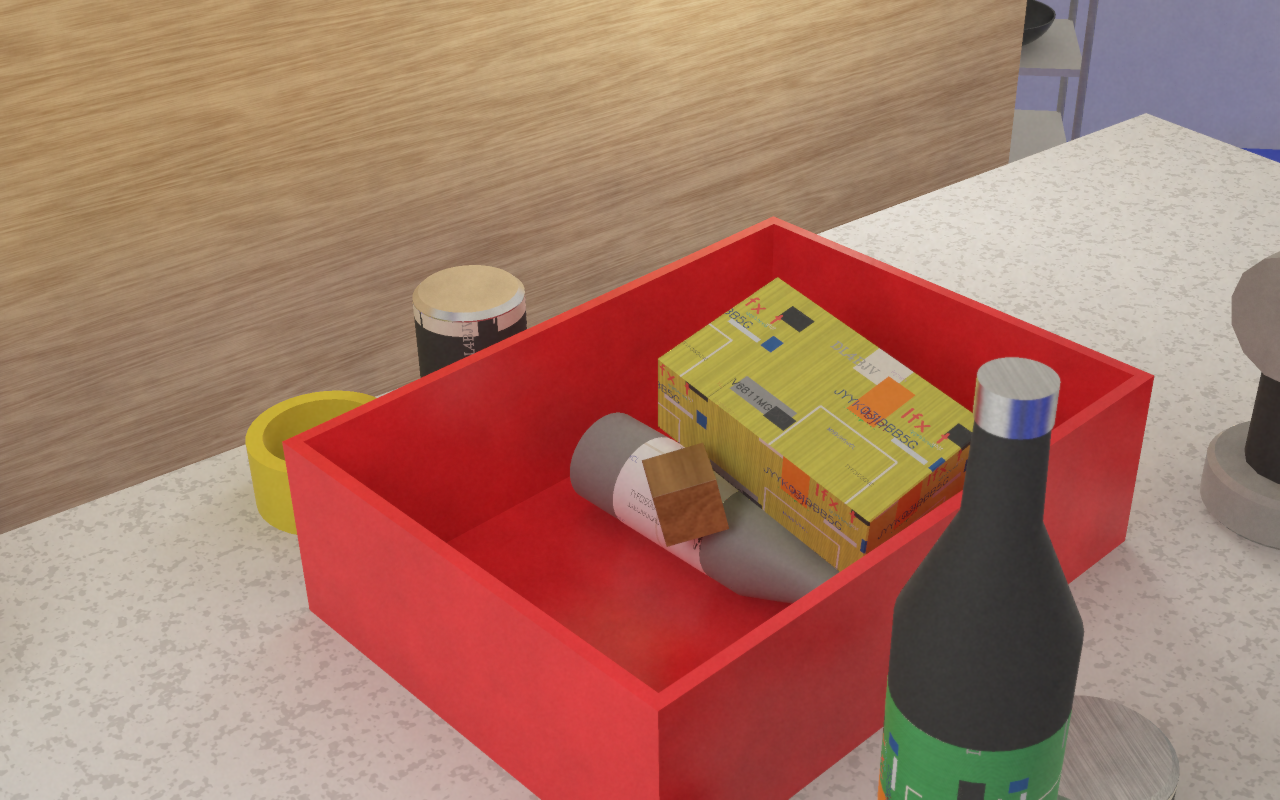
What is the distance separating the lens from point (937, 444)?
0.887m

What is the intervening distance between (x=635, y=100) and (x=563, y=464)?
18.54 inches

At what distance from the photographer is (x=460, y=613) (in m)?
0.816

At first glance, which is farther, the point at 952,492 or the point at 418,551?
the point at 952,492

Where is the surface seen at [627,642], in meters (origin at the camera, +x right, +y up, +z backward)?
(-0.007, -0.139, -0.927)

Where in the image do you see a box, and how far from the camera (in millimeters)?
(814, 423), 898 millimeters

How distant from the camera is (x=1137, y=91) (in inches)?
148.45

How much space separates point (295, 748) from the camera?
2.832ft

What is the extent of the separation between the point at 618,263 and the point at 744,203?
15.0 cm

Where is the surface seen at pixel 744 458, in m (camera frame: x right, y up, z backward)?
(0.059, -0.033, -0.916)

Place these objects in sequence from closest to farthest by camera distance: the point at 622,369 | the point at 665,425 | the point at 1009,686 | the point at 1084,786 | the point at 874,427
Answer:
the point at 1009,686
the point at 1084,786
the point at 874,427
the point at 665,425
the point at 622,369

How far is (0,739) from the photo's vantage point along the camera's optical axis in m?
0.873

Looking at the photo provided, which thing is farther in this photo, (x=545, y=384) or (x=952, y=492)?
(x=545, y=384)

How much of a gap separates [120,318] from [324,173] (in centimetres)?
19.0

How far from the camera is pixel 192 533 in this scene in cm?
102.7

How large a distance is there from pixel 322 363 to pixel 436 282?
29.6cm

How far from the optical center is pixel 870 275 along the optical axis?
42.00 inches

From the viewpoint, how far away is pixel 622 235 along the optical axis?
1.474 m

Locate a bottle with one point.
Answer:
(987,620)
